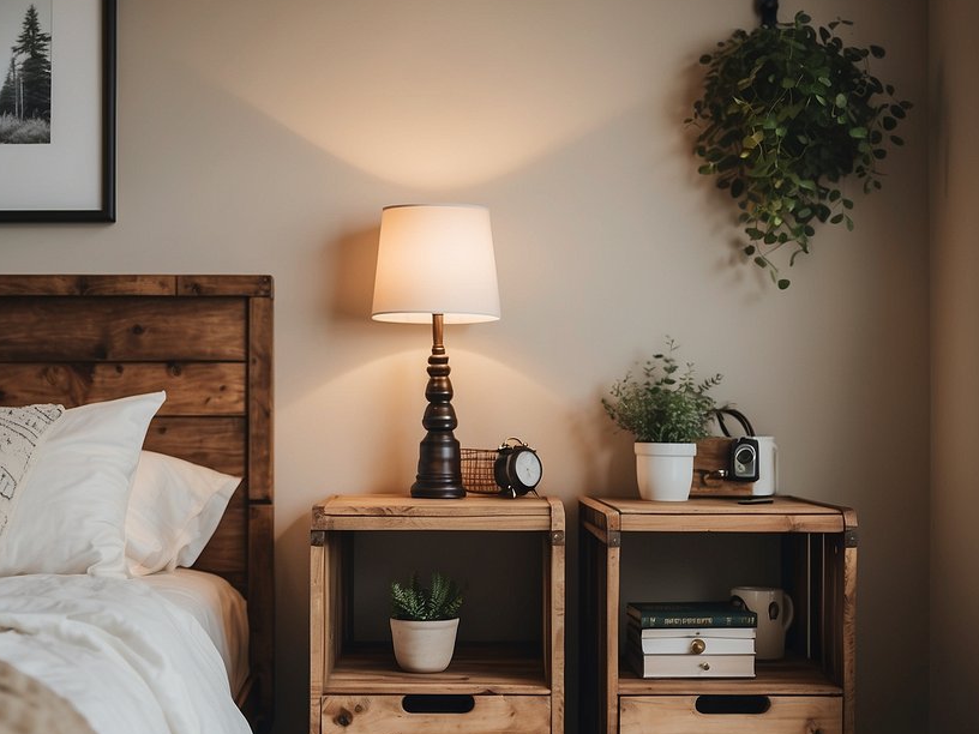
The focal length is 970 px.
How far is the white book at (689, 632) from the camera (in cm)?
225.6
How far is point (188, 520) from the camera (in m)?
2.383
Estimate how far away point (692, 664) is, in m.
2.254
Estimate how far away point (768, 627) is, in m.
2.432
